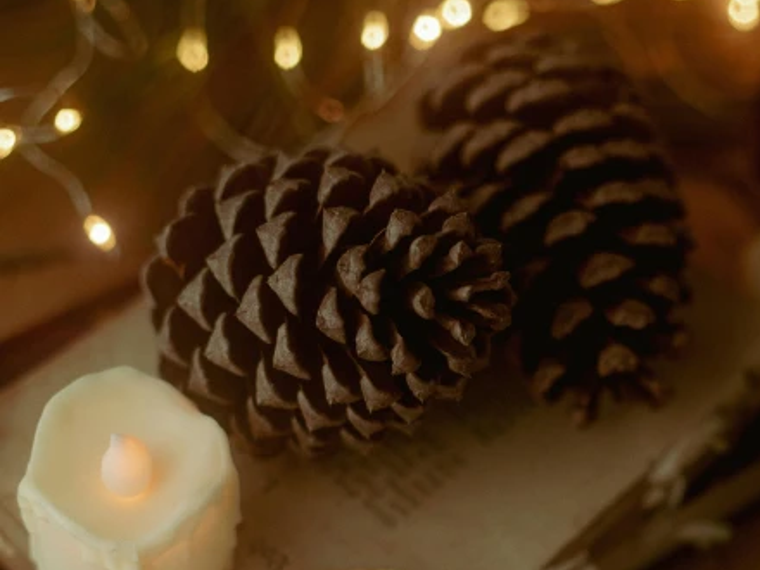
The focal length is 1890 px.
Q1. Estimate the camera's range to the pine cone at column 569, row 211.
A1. It's 45.4 cm away.

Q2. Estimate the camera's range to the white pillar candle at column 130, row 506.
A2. It's 41.5 cm away.

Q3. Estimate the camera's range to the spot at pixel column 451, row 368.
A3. It's 42.4 cm away.

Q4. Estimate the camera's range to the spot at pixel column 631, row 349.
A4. It's 46.0 cm away.

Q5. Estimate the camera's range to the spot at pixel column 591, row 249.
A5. It's 45.6 cm away.

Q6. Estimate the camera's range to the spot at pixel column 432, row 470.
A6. It's 47.2 cm away.

